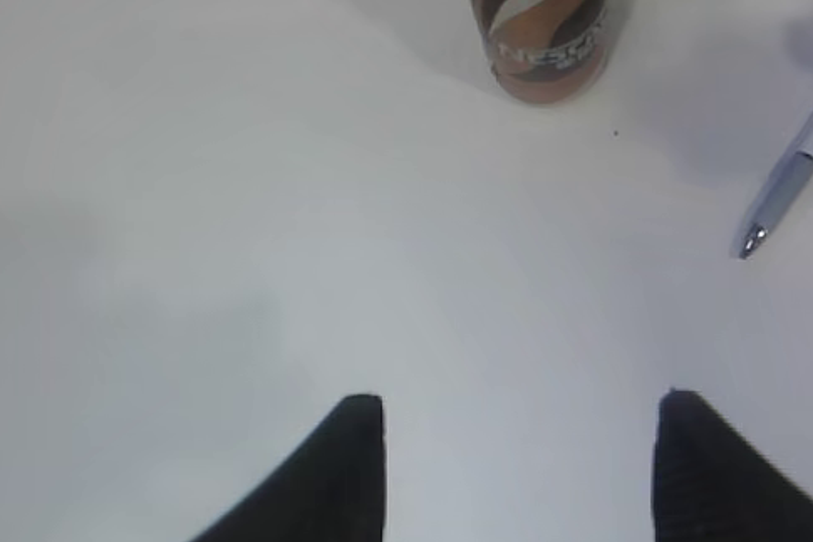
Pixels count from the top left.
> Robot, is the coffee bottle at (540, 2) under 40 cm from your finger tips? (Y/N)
Y.
